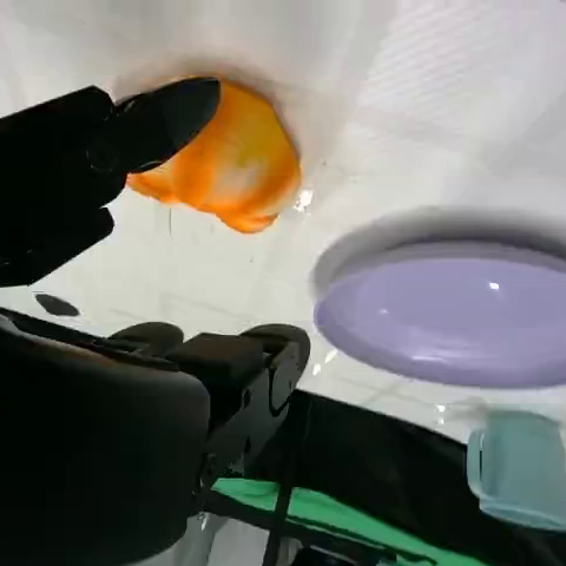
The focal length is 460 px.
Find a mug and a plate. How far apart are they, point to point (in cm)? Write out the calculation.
Mug: pixel (522, 472), depth: about 43.8 cm
Plate: pixel (464, 314), depth: about 33.3 cm
Gap in the image plane: about 19.5 cm
Depth gap = 43.8 - 33.3 = 10.5 cm
Distance = sqrt(gap in the image plane^2 + depth gap^2) = sqrt(19.5^2 + 10.5^2) = 22.1 cm
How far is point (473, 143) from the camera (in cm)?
21.0
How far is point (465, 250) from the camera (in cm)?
24.8
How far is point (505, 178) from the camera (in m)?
0.222
